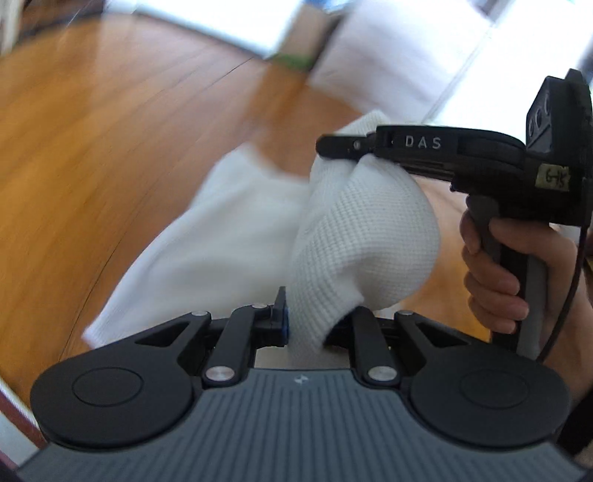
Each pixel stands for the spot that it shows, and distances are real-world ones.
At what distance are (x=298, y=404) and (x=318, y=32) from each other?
105.2 cm

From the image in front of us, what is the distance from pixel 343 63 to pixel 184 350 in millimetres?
995

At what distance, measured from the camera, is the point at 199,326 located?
0.282ft

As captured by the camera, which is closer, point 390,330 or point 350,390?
point 350,390

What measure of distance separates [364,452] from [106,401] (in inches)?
2.23

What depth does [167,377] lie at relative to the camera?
0.06 m

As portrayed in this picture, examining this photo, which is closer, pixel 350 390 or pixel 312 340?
pixel 350 390

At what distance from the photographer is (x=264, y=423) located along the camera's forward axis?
46 millimetres

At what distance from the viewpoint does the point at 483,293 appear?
0.532ft

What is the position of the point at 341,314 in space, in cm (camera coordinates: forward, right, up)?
(10.1, 1.5, -2.8)

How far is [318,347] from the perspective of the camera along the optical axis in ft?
0.34

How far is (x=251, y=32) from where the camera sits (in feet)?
2.59

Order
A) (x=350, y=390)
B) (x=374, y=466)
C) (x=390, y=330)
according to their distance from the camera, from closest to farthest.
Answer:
(x=374, y=466)
(x=350, y=390)
(x=390, y=330)

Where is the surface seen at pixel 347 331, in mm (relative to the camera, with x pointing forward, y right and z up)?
(98, 17, -34)

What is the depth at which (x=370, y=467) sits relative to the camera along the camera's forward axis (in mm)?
35

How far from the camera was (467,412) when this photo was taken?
0.04 meters

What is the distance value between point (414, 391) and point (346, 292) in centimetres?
5.5
